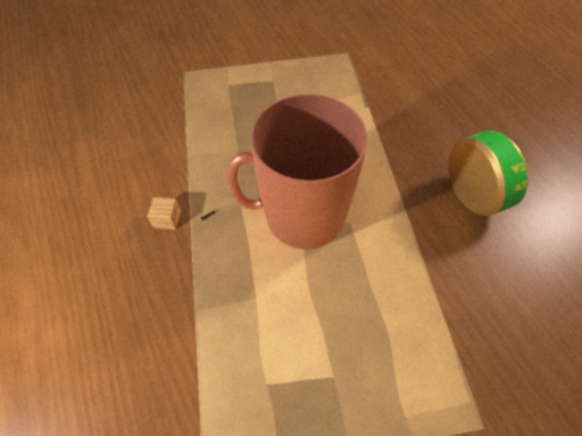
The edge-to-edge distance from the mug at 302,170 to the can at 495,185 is 11.9 cm.
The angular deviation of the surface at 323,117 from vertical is 1 deg.
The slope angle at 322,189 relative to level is 90 deg.
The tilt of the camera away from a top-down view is 31 deg.
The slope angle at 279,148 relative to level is 87 deg.
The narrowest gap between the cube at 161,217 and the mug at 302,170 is 7.1 cm.
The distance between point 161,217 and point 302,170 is 16.0 cm.
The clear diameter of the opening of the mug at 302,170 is 9.6 cm.
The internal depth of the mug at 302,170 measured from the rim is 12.5 cm.
